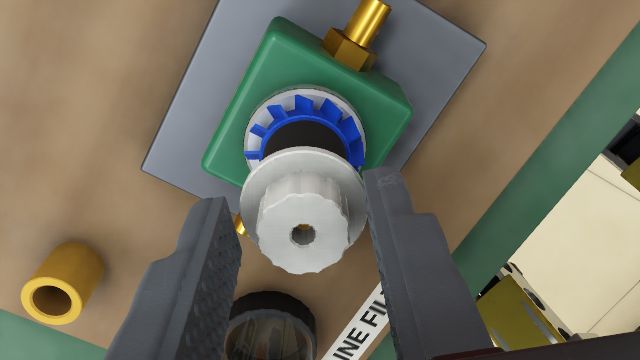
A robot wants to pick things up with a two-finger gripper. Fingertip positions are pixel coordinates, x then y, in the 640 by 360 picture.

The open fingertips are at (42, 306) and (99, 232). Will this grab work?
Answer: Yes

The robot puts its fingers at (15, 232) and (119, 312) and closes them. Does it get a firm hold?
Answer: Yes

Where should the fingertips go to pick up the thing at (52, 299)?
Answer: [[26, 247], [115, 295]]

